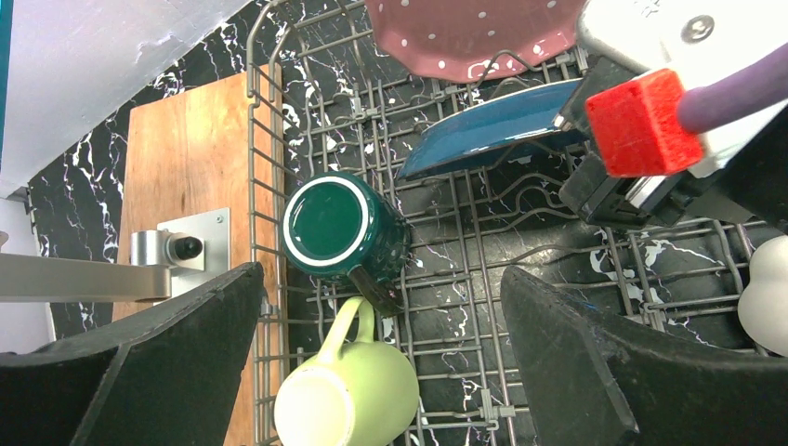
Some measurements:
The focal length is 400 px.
### To set a cup down as far from the dish rack near column 663, row 274 as possible, which side of the image should it go on, left or right?
Left

### To slide the dish rack near column 663, row 274 toward the centre of the photo, which side of it should I push, right or left?
Right

### If this image were a map with north pointing down, which of the pale yellow-green mug near column 346, row 404 or the dark green mug near column 346, row 234 would lie further north?
The pale yellow-green mug

